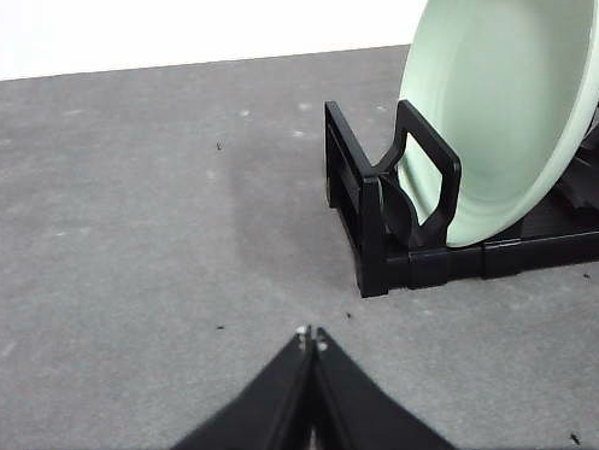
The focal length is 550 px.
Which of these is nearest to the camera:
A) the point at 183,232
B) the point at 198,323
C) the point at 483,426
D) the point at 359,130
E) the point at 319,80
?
the point at 483,426

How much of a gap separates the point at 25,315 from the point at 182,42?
0.50m

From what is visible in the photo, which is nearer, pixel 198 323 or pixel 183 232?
pixel 198 323

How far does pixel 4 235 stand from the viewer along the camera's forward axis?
0.40 m

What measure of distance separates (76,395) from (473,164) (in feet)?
0.87

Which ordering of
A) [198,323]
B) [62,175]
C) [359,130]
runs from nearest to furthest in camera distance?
[198,323], [62,175], [359,130]

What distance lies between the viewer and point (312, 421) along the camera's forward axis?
11.6 centimetres

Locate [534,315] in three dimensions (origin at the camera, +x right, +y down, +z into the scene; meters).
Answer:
(0.129, 0.050, 0.299)

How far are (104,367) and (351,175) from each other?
0.17 metres

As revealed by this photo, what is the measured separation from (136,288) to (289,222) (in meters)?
0.12

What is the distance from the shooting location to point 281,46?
0.75 m

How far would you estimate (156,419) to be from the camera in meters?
0.26

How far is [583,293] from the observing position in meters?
0.31

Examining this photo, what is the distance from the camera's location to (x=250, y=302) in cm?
32.3

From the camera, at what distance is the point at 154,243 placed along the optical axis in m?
0.38

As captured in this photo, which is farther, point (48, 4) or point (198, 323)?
point (48, 4)

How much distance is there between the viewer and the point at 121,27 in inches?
28.01

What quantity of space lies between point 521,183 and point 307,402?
224 millimetres

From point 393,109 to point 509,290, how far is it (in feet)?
0.96

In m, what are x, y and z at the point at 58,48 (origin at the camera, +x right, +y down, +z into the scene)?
(-0.307, -0.225, 0.715)

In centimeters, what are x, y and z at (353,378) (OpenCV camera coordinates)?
(1.0, 2.8, 10.1)

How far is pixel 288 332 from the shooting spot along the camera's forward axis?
0.30m

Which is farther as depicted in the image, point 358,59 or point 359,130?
point 358,59
